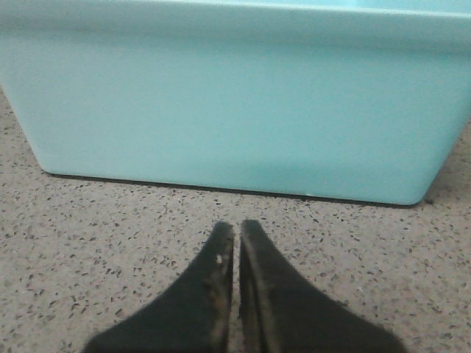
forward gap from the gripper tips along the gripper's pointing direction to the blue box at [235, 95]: 69 mm
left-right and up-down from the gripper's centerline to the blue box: 1 mm right; 42 mm up
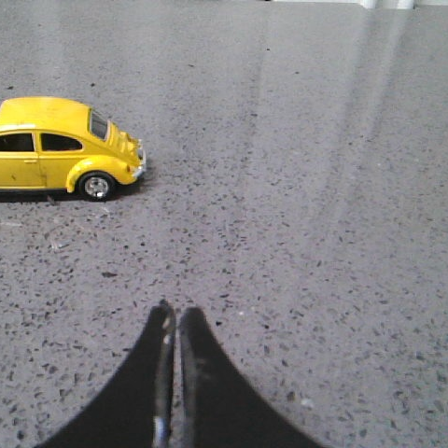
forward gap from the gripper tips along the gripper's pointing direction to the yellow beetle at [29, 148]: 114 mm
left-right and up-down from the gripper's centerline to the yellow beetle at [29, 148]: 68 mm left; 24 mm up
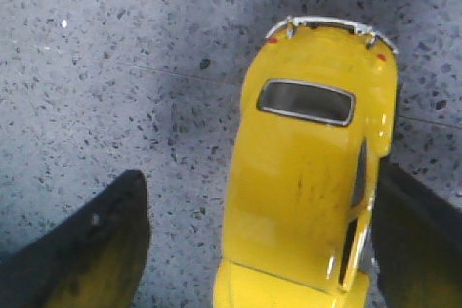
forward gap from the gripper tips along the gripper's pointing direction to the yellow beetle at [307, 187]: 7 mm
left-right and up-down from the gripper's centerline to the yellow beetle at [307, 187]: 13 mm right; 6 mm up
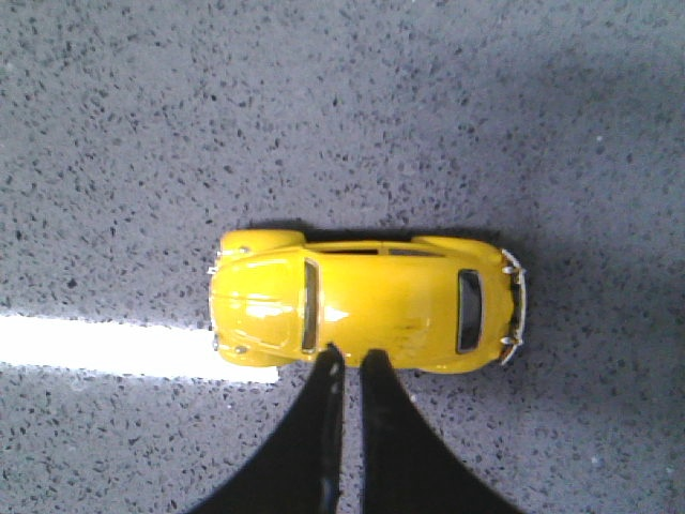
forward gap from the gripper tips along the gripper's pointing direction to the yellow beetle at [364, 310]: 45 mm
